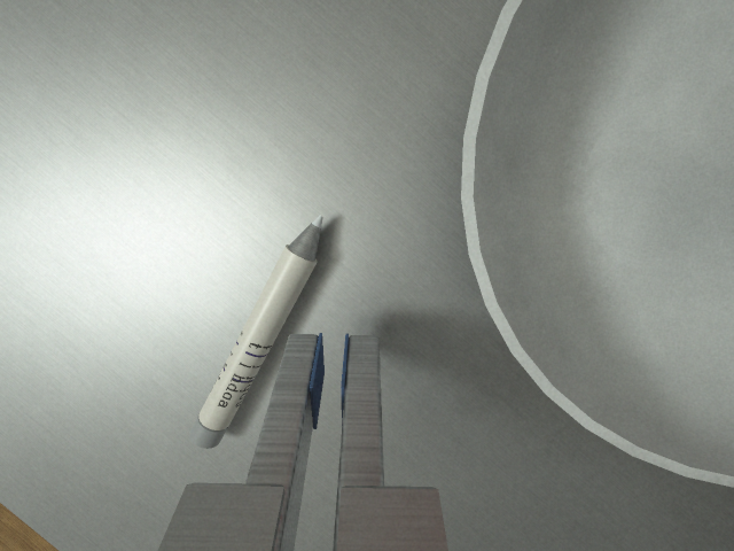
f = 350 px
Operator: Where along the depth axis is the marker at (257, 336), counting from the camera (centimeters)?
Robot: 14.0 centimeters.
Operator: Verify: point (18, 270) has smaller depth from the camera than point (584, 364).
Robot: No.
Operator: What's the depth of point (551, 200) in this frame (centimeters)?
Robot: 12.7 centimeters.
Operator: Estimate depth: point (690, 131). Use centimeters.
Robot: 12.0 centimeters.
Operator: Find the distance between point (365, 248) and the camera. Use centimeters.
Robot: 14.3 centimeters.
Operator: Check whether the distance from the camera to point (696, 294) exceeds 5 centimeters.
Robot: Yes.
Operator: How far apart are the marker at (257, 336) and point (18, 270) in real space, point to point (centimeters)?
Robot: 12.4 centimeters.
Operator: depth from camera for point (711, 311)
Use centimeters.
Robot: 12.6 centimeters.
